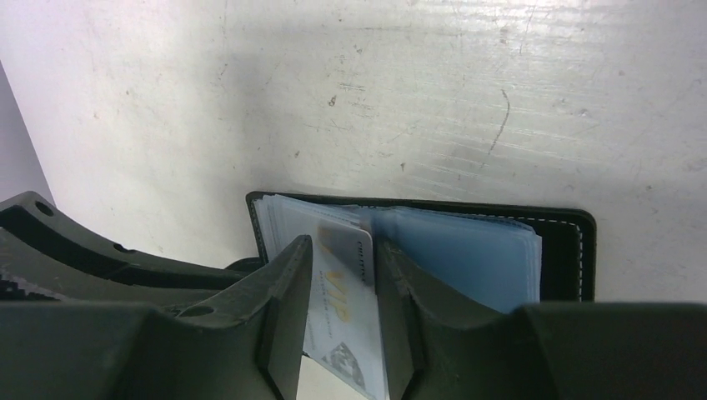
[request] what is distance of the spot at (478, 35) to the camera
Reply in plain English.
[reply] It's roughly 4.1 inches from the lens.
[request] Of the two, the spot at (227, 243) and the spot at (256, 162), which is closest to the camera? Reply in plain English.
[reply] The spot at (256, 162) is closer to the camera.
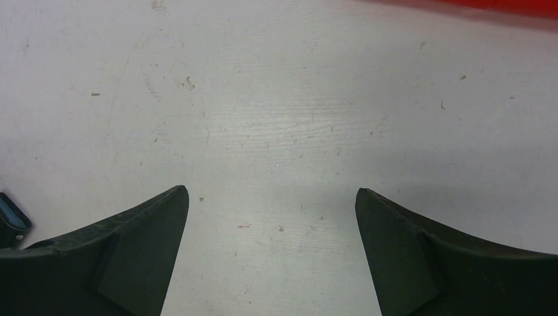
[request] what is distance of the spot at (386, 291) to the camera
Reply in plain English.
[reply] It's roughly 4.3 inches from the lens.
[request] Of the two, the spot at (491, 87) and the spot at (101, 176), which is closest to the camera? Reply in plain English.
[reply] The spot at (491, 87) is closer to the camera.
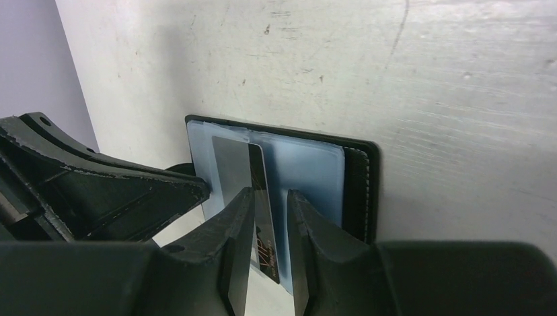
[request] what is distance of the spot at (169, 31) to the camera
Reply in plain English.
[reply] It's roughly 8.2 inches from the lens.
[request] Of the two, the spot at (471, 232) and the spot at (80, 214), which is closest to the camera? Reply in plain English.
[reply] The spot at (471, 232) is closer to the camera.
